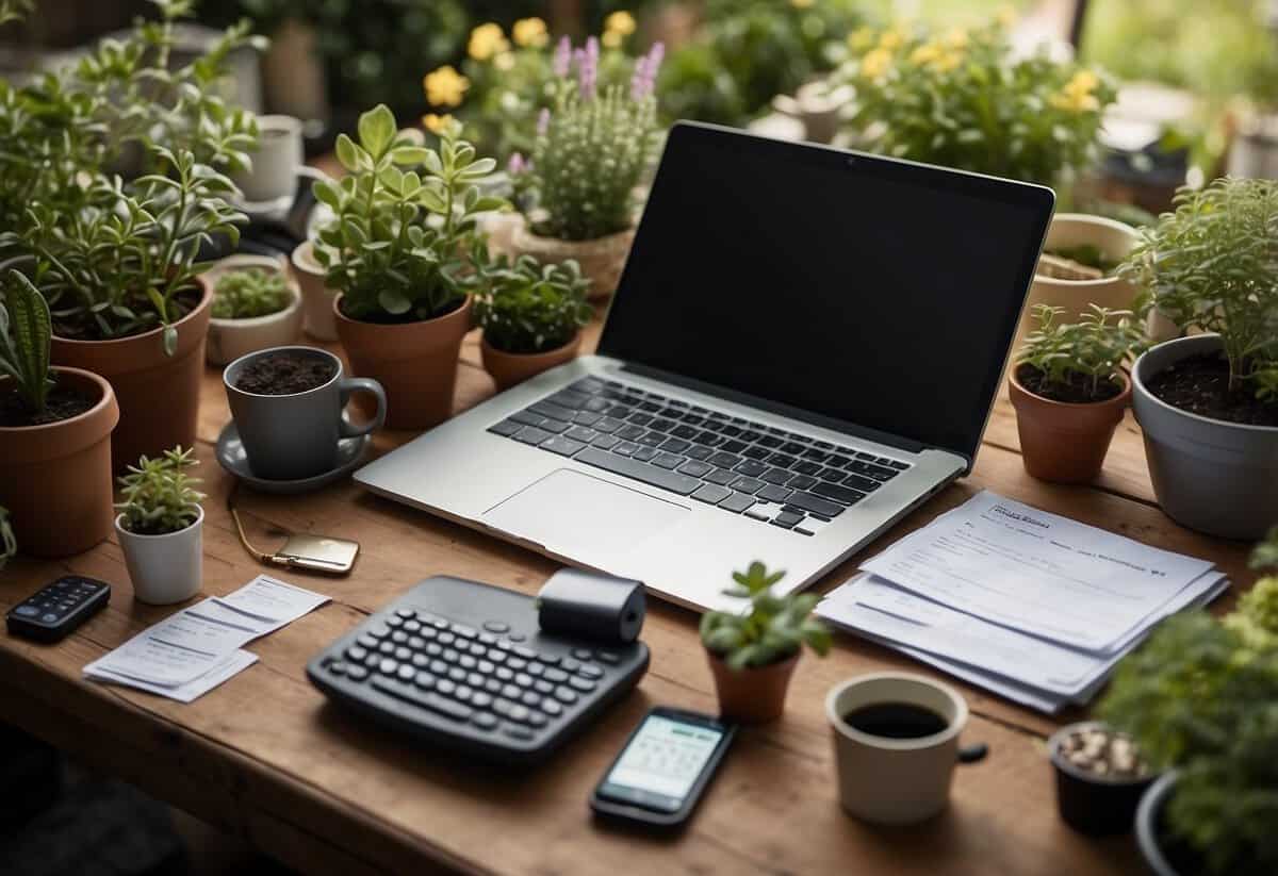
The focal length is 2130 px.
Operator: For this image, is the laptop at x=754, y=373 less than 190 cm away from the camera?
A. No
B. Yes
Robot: B
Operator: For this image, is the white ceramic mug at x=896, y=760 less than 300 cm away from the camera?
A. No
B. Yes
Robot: B
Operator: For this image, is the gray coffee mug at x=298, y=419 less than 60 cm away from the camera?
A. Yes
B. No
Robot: B
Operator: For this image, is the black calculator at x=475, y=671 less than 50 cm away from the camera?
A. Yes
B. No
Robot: B
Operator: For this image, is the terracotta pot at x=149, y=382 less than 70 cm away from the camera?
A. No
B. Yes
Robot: A
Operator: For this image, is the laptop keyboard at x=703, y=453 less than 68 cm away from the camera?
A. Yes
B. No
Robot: B
